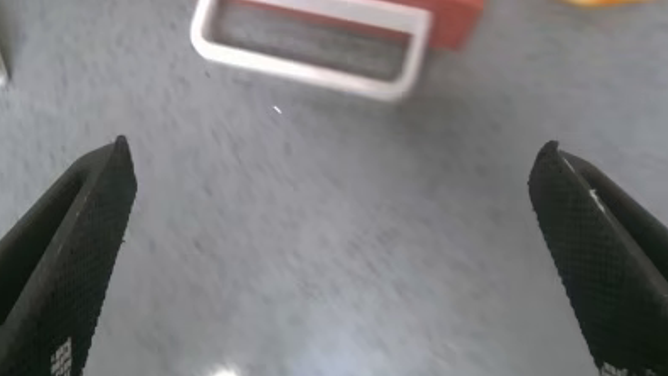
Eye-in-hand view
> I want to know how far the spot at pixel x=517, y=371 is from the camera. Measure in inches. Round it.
14 in
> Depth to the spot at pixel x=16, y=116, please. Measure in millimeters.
401 mm
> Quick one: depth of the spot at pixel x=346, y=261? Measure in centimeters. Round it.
38 cm
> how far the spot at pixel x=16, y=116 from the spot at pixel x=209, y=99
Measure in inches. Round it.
6 in
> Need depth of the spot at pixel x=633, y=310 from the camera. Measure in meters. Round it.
0.09 m
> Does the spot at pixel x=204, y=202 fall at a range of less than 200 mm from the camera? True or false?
false
